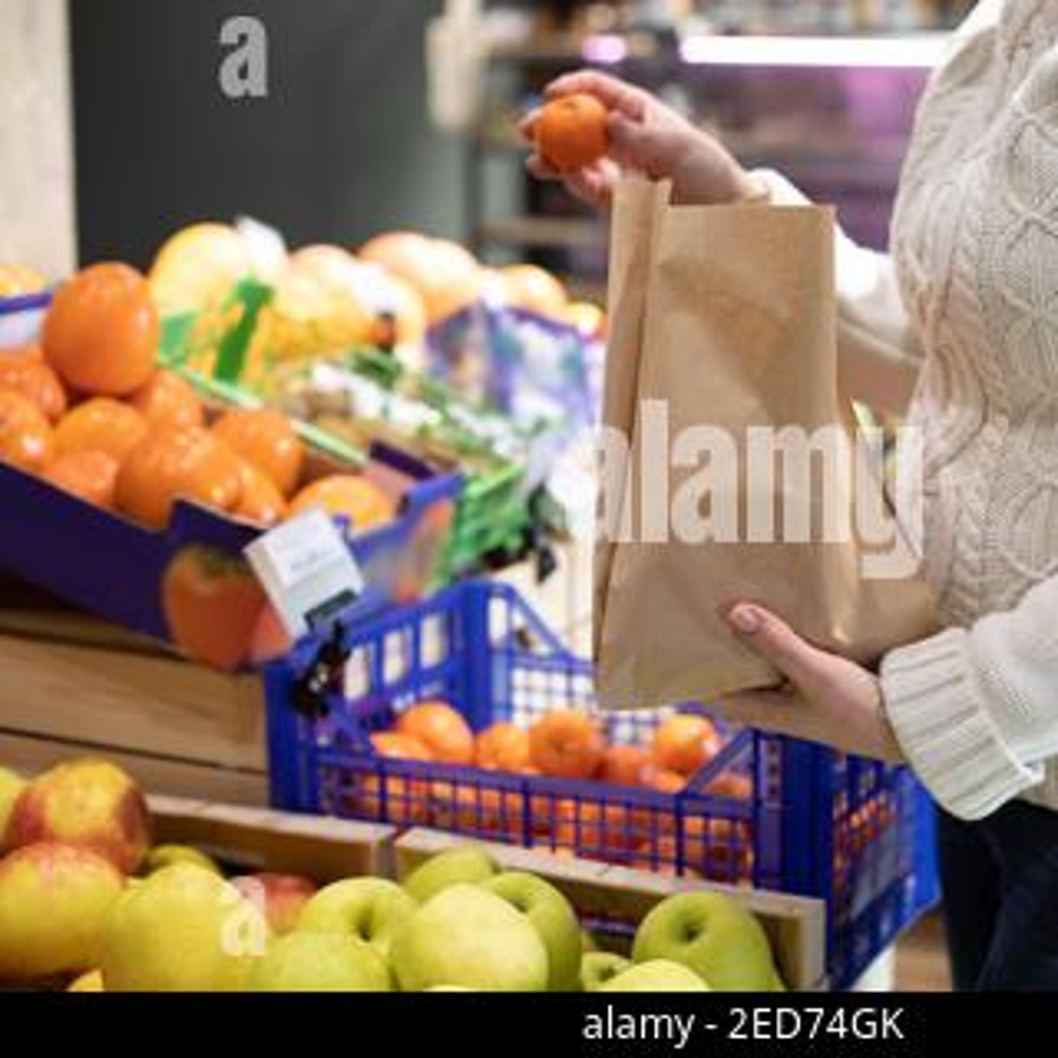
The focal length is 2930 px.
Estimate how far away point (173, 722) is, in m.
2.211
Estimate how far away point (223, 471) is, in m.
2.185
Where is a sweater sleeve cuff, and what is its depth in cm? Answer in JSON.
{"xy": [950, 729], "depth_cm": 172.5}
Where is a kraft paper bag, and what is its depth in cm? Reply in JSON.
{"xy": [682, 431], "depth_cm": 173.1}
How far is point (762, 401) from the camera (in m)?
1.729
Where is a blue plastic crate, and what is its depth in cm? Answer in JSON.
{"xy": [596, 821], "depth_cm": 208.8}
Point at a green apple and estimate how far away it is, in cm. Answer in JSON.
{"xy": [183, 934], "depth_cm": 171.2}
